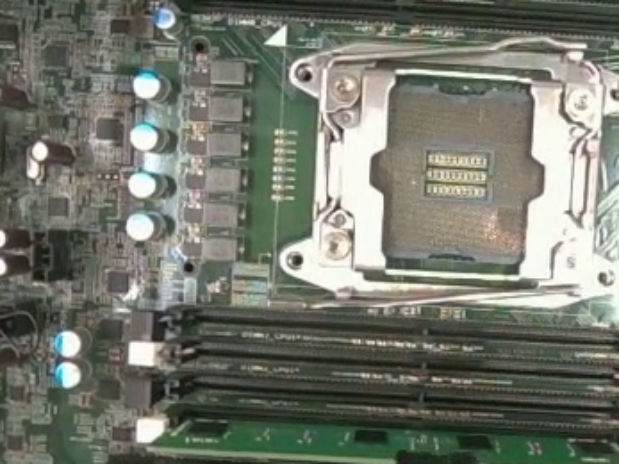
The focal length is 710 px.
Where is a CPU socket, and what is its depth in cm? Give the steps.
Location: (457, 182)
Opposite edges: (318, 164), (598, 170)
Size in pixels = √((598 - 318)² + (170 - 164)²) = 280 px
Real size ≈ 8.4 cm
Distance = focal length · real size / size in pixels = 710 · 8.4 / 280 = 21.3 cm
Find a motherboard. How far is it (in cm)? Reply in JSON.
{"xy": [398, 159], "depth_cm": 21.1}
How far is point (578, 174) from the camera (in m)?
0.21
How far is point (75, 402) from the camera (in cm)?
21.8
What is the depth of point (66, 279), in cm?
21.4
